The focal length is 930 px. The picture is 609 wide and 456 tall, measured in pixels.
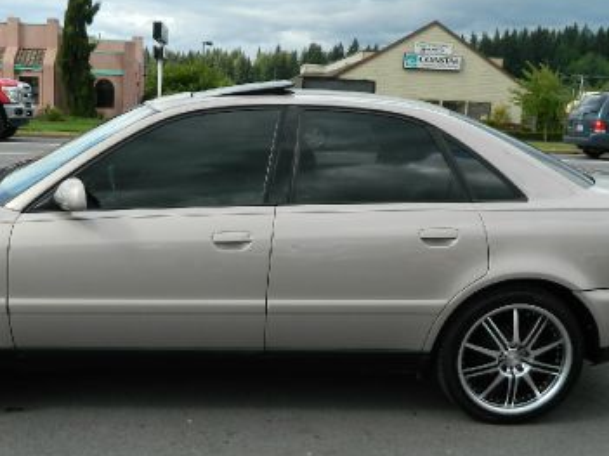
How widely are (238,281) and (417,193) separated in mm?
916

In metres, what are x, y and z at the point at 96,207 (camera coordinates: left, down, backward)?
(0.92, -0.09, -4.09)

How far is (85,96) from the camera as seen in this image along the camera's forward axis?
44.4 meters

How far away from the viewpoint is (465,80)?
229 feet

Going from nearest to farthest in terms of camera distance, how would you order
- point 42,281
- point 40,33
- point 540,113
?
point 42,281 < point 540,113 < point 40,33

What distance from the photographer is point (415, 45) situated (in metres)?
69.5

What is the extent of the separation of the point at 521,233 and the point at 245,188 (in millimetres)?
1253

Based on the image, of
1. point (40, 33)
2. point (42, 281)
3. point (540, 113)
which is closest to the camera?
point (42, 281)

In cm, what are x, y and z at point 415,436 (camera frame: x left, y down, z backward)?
(-49, 92, -412)

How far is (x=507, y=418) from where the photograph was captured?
433 centimetres

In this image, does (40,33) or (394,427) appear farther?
(40,33)

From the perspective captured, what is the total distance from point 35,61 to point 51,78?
246 cm

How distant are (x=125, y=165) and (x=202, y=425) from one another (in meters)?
1.22

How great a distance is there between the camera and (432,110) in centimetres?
456

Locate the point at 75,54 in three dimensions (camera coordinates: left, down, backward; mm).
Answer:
(10677, -8087, -43204)

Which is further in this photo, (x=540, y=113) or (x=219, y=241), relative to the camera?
(x=540, y=113)

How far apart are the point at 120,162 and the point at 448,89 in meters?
67.5

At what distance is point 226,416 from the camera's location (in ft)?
13.8

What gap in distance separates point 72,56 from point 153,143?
40950 millimetres

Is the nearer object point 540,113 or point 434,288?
point 434,288

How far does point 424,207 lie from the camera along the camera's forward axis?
13.9ft

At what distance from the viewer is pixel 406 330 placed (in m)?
4.22

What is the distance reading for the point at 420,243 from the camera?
4173 mm
